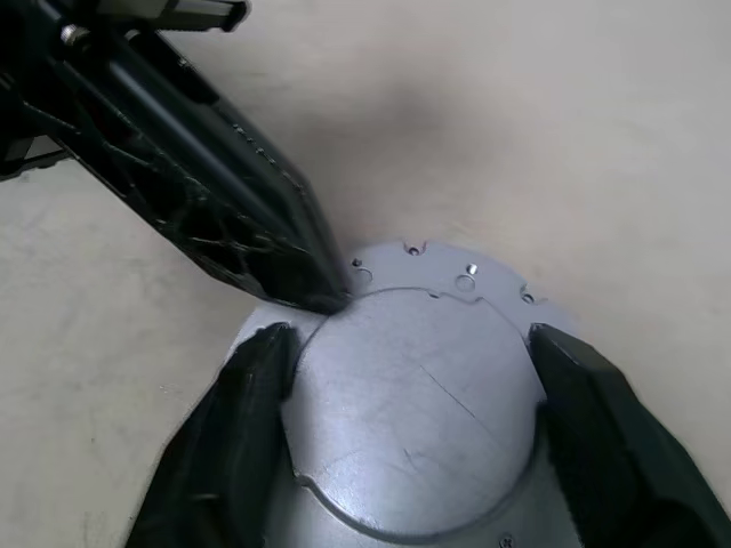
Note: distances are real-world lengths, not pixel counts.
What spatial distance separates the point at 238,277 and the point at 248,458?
0.135 ft

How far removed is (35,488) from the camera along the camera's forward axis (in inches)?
4.11

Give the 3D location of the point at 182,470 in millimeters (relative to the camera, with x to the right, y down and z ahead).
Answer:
(-25, 28, 64)

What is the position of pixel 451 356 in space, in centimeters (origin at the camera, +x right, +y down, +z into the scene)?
(2.0, 1.8, 9.6)

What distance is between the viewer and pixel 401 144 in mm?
163

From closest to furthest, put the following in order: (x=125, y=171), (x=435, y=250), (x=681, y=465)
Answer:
1. (x=681, y=465)
2. (x=125, y=171)
3. (x=435, y=250)

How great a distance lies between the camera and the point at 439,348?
9.7 cm

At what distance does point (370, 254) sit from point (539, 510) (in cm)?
6.4

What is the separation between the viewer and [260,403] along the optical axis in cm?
8.0

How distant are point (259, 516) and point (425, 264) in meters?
0.064

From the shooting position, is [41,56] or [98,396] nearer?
[41,56]

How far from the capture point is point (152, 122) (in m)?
0.081

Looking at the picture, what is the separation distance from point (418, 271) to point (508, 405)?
0.036m

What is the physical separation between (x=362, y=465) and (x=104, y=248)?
0.107 m

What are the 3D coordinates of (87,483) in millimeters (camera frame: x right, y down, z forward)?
(-64, 49, 105)

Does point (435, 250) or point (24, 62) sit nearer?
point (24, 62)

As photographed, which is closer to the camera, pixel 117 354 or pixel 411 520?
pixel 411 520

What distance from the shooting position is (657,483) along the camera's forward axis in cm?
6.1

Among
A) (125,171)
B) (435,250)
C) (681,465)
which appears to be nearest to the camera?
(681,465)

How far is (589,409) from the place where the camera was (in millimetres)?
75

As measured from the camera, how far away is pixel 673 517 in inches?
2.35

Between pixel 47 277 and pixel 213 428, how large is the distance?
9.9 cm

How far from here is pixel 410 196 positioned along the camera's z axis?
151 mm
